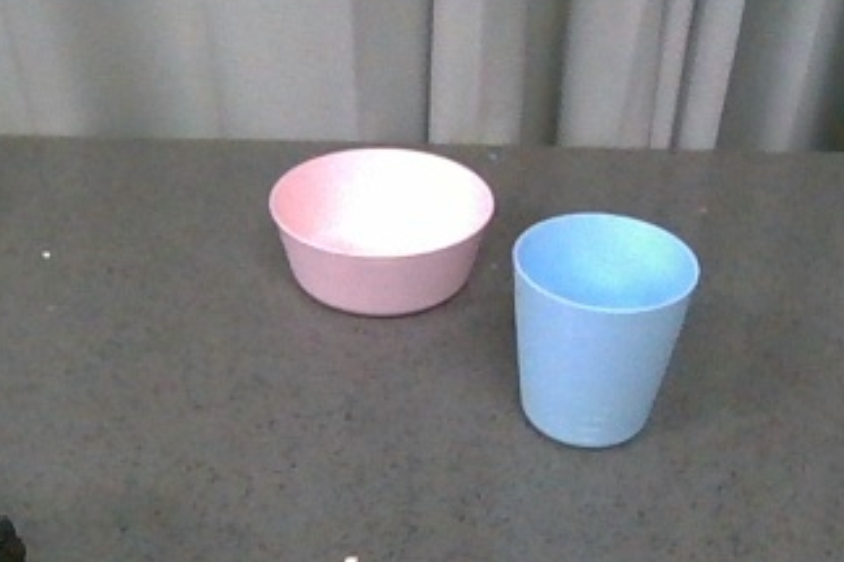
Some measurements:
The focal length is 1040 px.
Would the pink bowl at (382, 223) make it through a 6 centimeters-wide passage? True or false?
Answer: False
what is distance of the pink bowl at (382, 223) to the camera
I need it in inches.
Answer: 24.6 inches
